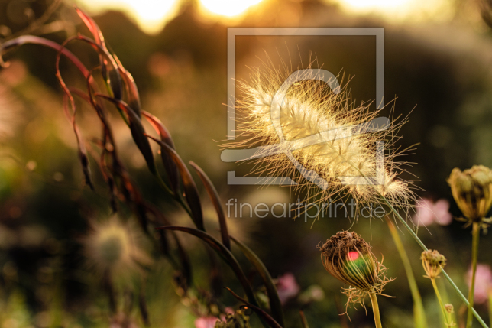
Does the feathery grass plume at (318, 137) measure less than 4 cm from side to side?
No.
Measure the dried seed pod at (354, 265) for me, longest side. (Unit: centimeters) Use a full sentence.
At its longest, the dried seed pod at (354, 265) measures roughly 3.6 cm.
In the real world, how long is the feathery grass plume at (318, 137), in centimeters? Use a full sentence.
A ruler laid along the feathery grass plume at (318, 137) would read about 11.5 cm.
